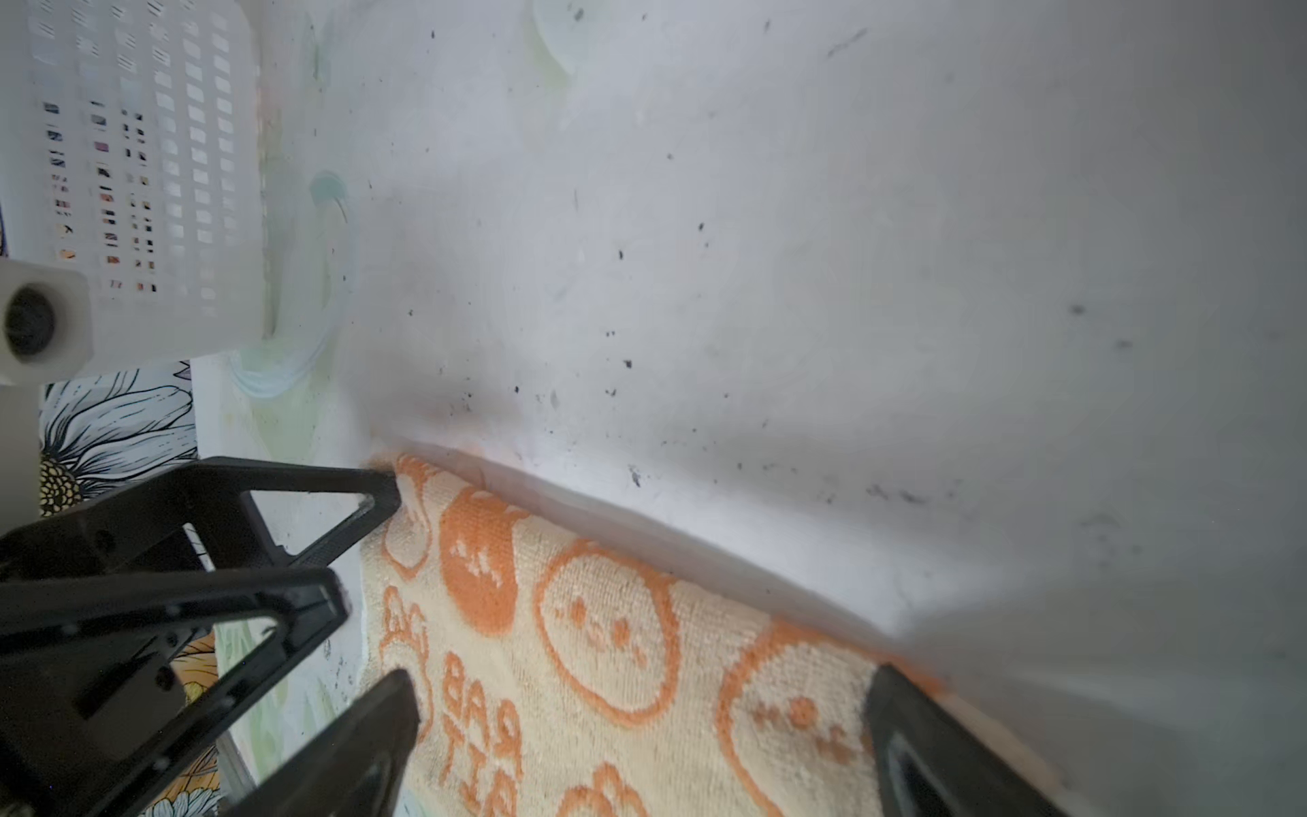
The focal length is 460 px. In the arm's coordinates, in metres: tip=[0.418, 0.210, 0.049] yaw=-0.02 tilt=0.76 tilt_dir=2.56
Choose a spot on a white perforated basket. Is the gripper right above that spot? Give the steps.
White perforated basket: pixel (129, 92)
Spot straight below the gripper: (690, 649)
Error right in the image ≈ -0.306 m
Error up in the image ≈ 0.202 m
Image right, in the arm's axes = (cos(yaw), sin(yaw)) = (cos(-0.02), sin(-0.02)) = (1.000, -0.020)
Image up, in the arm's axes = (-sin(yaw), cos(yaw)) = (0.020, 1.000)
Move = error right * image right + error up * image up = -0.306 * (1.000, -0.020) + 0.202 * (0.020, 1.000) = (-0.302, 0.208) m
Target = tip + move = (0.418, 0.210) + (-0.302, 0.208) = (0.116, 0.418) m
Length of the move = sqrt((-0.302)^2 + 0.208^2) = 0.367 m
Lined up (within 0.02 m)? 0.367 >= 0.02, so no
